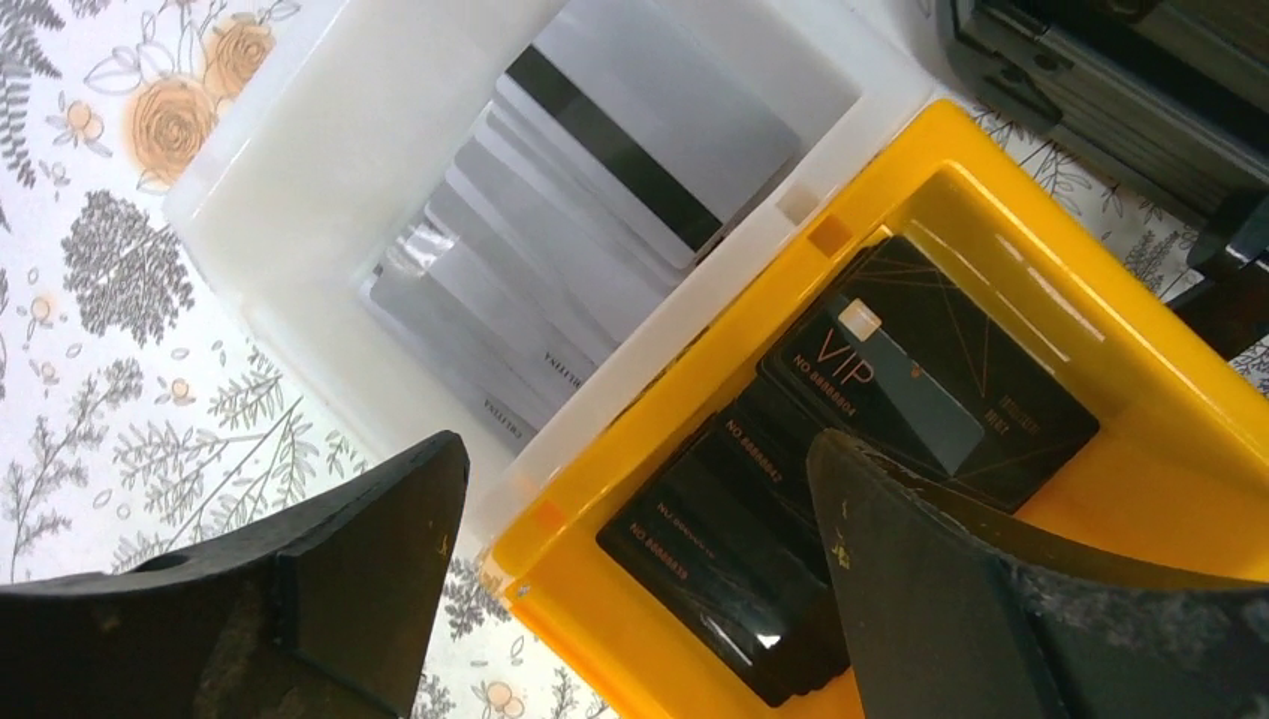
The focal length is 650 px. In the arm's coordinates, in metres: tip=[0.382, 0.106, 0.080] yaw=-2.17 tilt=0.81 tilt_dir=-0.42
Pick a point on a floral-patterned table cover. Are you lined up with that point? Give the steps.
Floral-patterned table cover: pixel (165, 438)
Where the gripper would land if it went straight down: (637, 446)
Error right in the picture: about -0.213 m
Error up in the picture: about -0.018 m
Picture right, in the arm's axes = (cos(yaw), sin(yaw)) = (cos(-2.17), sin(-2.17)) = (-0.564, -0.826)
Picture up, in the arm's axes = (-sin(yaw), cos(yaw)) = (0.826, -0.564)
Move = error right * picture right + error up * picture up = -0.213 * (-0.564, -0.826) + (-0.018) * (0.826, -0.564) = (0.105, 0.186) m
New position = tip + move = (0.382, 0.106) + (0.105, 0.186) = (0.487, 0.292) m
Distance to move = sqrt(0.105^2 + 0.186^2) = 0.214 m
Lined up (within 0.02 m)? 0.214 >= 0.02, so no
